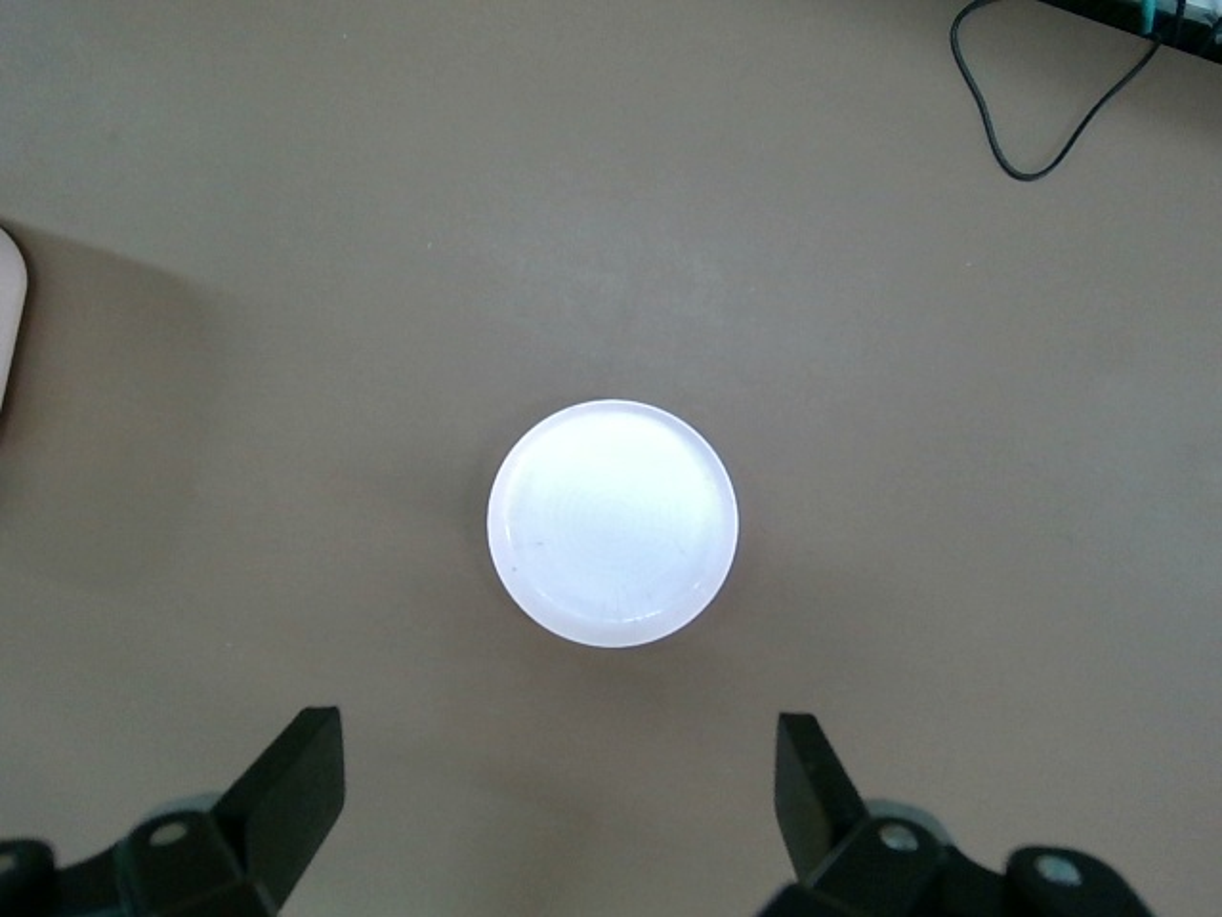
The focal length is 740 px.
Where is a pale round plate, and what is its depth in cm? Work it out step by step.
Location: (613, 511)
Endpoints: (487, 524), (736, 524)
Size in pixels = 736 − 487 = 249 px
Actual size ≈ 18.6 cm
Depth = focal length × actual size ÷ size in pixels = 740 × 18.6 ÷ 249 = 55.3 cm
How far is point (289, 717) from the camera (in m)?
0.586
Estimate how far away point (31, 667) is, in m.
0.586
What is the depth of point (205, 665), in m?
0.583
